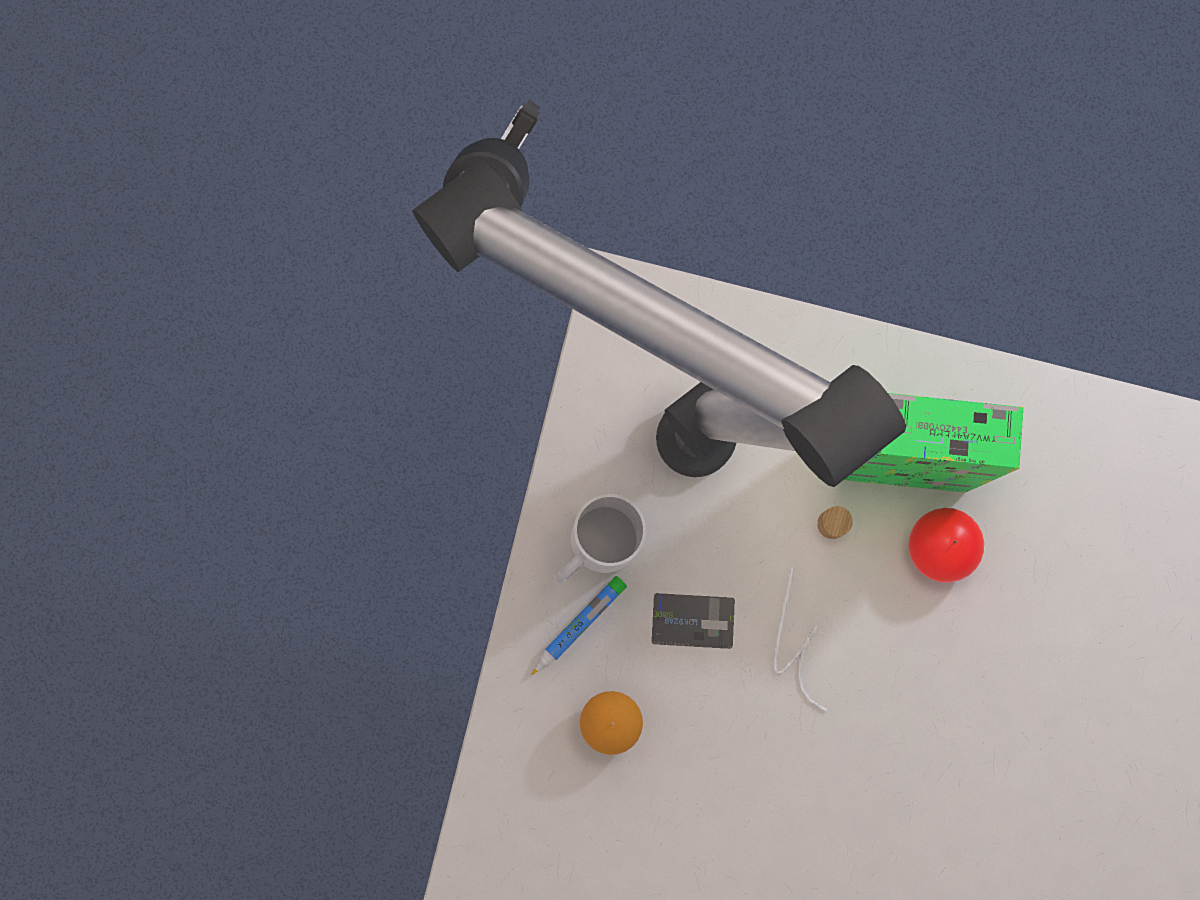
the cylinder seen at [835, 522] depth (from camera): 1.95 meters
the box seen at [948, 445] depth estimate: 1.78 meters
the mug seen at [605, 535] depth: 1.97 meters
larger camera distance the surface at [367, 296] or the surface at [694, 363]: the surface at [367, 296]
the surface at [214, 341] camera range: 2.89 meters
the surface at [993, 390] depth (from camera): 2.01 meters
